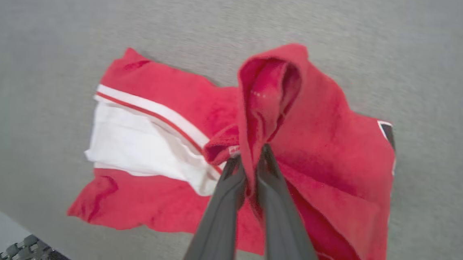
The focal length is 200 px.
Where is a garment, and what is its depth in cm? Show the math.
Pixel: (178, 118)
Edge pixels: (93, 131), (394, 160)
Size in pixels = sqrt((394 - 93)^2 + (160 - 131)^2) = 302 px
Real size: about 26.2 cm
Distance = focal length * real size / size in pixels = 200 * 26.2 / 302 = 17.4 cm
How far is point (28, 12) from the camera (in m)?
0.30
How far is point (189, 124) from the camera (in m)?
0.18
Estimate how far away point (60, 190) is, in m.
0.23
